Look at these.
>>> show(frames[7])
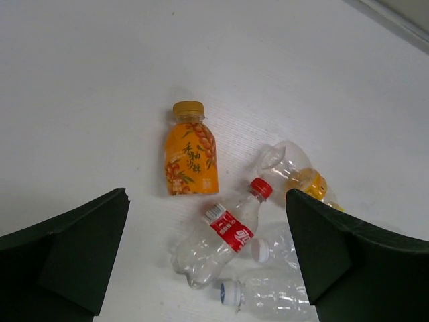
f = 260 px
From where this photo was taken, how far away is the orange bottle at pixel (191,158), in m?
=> Its depth is about 0.303m.
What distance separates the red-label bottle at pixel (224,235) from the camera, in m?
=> I'd say 0.314m.
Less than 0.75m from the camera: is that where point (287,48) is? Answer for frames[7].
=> yes
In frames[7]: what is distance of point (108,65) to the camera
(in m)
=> The depth is 0.334m.
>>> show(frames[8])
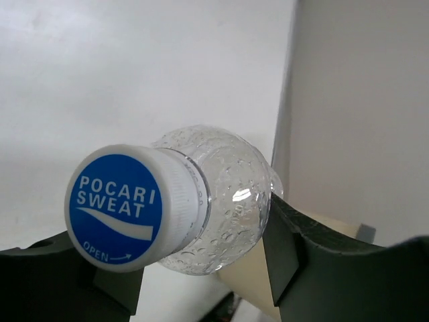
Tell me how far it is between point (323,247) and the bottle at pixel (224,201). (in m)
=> Just about 0.053m.
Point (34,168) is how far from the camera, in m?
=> Estimated at 0.230m.
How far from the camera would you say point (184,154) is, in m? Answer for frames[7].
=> It's about 0.305m away.
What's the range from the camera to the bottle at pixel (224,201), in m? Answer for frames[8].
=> Around 0.113m.
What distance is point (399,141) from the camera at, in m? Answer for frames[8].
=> Maybe 0.580m.
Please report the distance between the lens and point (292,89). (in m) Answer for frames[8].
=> That's 0.672m.
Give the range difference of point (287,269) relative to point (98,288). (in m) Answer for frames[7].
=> It's 0.278m deeper.
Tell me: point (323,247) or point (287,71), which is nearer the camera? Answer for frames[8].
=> Point (323,247), I think.
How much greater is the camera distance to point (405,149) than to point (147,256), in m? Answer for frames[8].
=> Just about 0.510m.
